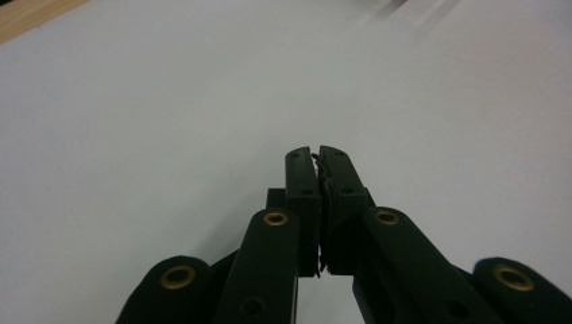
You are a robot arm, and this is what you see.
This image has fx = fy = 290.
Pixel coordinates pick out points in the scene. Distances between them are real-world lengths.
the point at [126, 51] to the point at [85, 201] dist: 5.3 inches
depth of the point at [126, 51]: 9.7 inches
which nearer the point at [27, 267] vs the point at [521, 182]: The point at [27, 267]
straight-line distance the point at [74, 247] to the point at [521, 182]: 11.0 inches
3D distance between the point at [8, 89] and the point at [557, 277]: 15.4 inches
